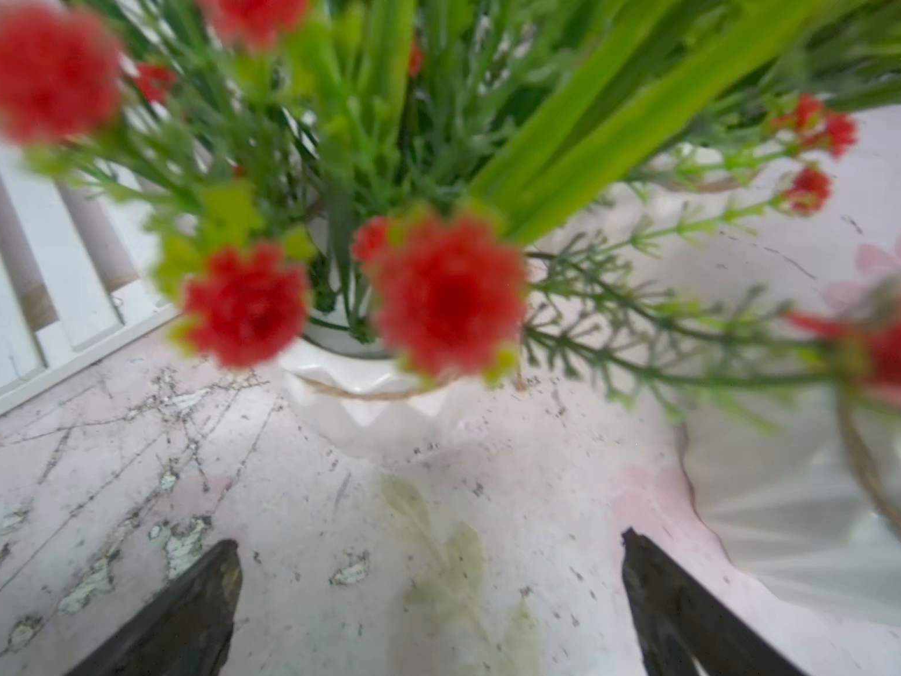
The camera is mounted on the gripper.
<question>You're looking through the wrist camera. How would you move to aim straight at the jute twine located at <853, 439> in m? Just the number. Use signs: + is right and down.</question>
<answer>0.117, -0.016</answer>
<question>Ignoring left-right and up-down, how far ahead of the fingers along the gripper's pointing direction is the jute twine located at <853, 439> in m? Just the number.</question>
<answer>0.023</answer>
